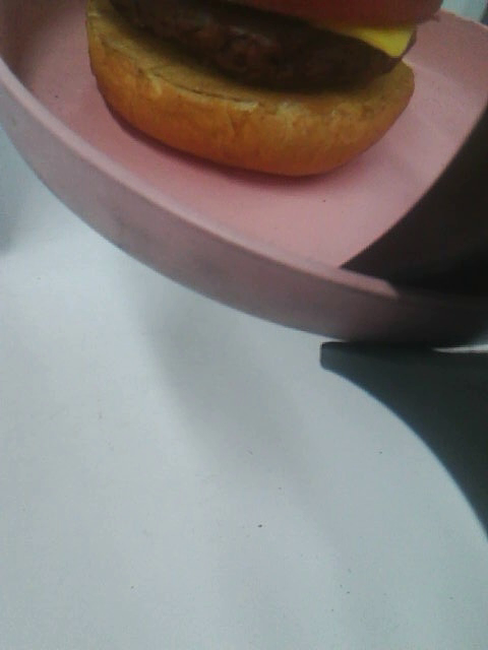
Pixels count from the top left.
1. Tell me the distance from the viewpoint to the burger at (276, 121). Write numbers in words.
one hundred thirty-three millimetres
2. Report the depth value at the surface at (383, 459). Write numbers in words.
three hundred one millimetres
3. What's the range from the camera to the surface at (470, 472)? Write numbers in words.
sixty-four millimetres
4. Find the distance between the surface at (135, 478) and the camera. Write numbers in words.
two hundred seventy-six millimetres
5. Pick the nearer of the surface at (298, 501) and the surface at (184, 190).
the surface at (184, 190)
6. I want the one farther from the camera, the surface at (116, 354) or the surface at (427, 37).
the surface at (116, 354)
